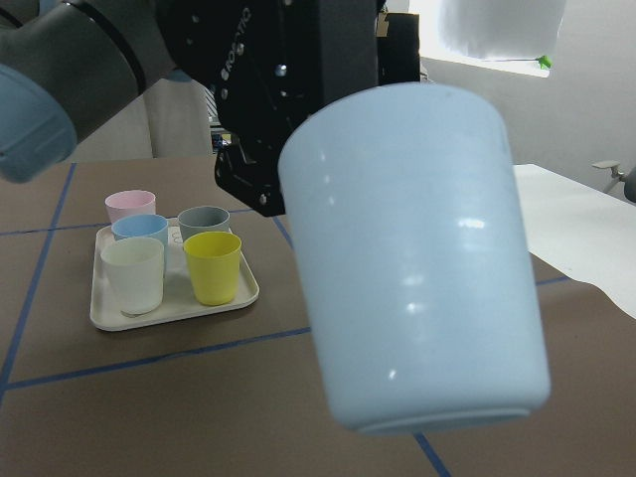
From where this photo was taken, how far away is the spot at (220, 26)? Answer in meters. 0.219 m
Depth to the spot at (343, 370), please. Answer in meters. 0.133 m
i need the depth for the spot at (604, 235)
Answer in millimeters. 1144 mm
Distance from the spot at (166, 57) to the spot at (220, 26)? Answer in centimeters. 9.7 cm
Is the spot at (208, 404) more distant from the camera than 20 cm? yes
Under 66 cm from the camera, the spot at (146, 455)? yes
